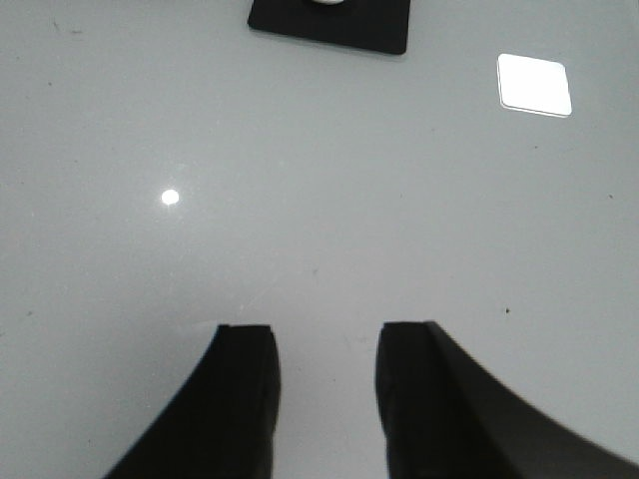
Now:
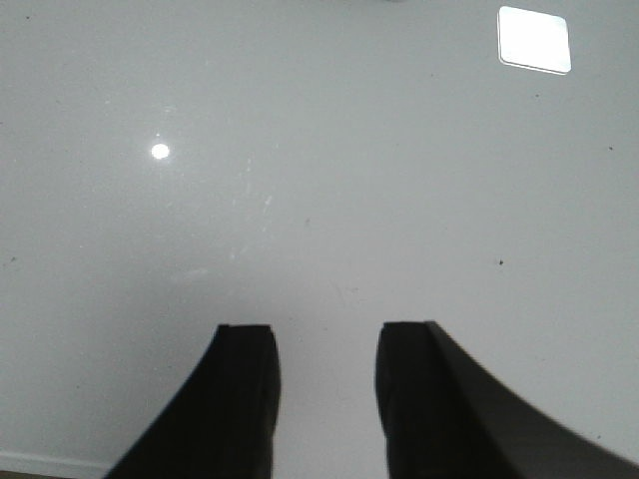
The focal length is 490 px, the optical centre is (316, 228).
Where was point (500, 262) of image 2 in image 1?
[507, 311]
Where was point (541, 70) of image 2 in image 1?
[542, 113]
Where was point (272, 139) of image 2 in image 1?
[279, 191]
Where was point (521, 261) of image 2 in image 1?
[530, 306]
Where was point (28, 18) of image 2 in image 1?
[49, 84]
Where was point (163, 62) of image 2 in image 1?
[175, 121]
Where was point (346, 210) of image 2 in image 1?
[353, 258]
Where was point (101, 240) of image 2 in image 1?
[114, 296]
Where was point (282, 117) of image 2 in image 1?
[288, 169]
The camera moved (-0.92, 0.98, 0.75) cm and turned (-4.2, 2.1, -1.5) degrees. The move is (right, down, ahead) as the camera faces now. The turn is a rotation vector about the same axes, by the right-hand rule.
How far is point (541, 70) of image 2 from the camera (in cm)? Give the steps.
Same point in image 1: (542, 113)
Lens distortion: small
Corrected for the turn = (542, 113) rotated by (4.2, -2.1, 1.5) degrees = (528, 82)
Disparity in x = 528 − 541 = -13 px
Pixels from centre = 528 − 316 = 212 px
Depth = (focal length × move right − pixels from centre × move ahead) ÷ disparity = (490 × (-0.92) − 212 × 0.75) ÷ (-13) = (-450.8 − 159) ÷ (-13) = -609.8 ÷ (-13) = 46.9 cm
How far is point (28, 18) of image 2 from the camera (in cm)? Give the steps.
Same point in image 1: (49, 84)
Lens distortion: small
Corrected for the turn = (49, 84) rotated by (4.2, -2.1, 1.5) degrees = (22, 33)
Disparity in y = 33 − 18 = 15 px
Pixels from centre = 33 − 228 = -195 px
Depth = (focal length × move down − pixels from centre × move ahead) ÷ disparity = (490 × 0.98 − (-195) × 0.75) ÷ 15 = (480.2 − (-146.25)) ÷ 15 = 626.45 ÷ 15 = 41.8 cm
